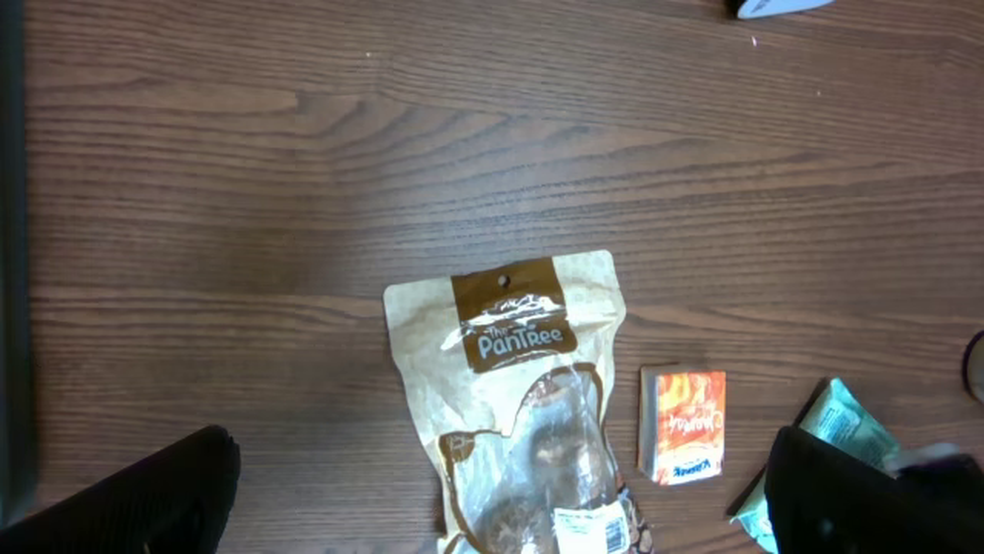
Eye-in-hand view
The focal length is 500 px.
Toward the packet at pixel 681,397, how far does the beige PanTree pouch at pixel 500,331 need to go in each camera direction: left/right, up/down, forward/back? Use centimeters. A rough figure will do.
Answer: Right by 12 centimeters, down by 5 centimeters, forward by 2 centimeters.
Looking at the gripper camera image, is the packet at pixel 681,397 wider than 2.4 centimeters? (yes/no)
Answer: Yes.
